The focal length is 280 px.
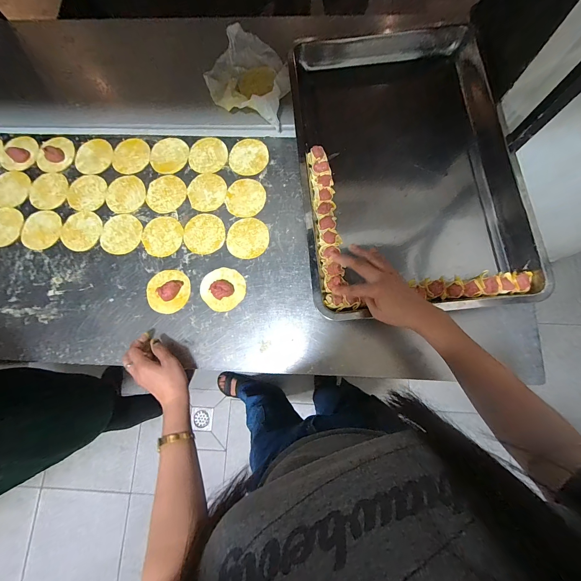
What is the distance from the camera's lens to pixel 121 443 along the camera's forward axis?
1.215 metres

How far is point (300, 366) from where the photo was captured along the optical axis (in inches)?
19.44

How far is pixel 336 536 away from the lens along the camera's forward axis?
0.176 meters

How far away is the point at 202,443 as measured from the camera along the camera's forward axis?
123.0 cm

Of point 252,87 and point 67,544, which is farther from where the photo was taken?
point 67,544

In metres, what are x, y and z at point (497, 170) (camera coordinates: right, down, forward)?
(0.392, -0.229, 0.530)

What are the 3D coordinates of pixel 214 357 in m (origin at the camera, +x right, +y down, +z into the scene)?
(-0.135, 0.119, 0.497)

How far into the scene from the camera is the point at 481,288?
0.476m

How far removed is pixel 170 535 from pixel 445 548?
12.80 inches

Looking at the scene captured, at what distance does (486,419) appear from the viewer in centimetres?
36.7

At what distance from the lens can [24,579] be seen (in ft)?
3.838

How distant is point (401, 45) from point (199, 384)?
4.511ft

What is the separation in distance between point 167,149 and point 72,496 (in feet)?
4.957

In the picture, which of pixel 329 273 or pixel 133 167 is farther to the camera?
pixel 133 167

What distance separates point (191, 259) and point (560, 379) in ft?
5.779

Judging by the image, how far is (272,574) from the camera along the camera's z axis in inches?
6.53

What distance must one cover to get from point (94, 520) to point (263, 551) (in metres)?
1.598

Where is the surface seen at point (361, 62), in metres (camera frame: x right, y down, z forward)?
(0.196, -0.635, 0.776)

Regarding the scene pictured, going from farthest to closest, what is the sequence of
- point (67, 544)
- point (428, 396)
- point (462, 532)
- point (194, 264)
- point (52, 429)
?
point (67, 544) > point (52, 429) > point (194, 264) > point (428, 396) > point (462, 532)

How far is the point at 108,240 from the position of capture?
554 mm

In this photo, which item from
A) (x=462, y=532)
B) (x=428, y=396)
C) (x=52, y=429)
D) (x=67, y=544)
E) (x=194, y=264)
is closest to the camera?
(x=462, y=532)

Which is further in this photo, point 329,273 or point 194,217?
point 194,217

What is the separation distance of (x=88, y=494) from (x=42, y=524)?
0.696ft
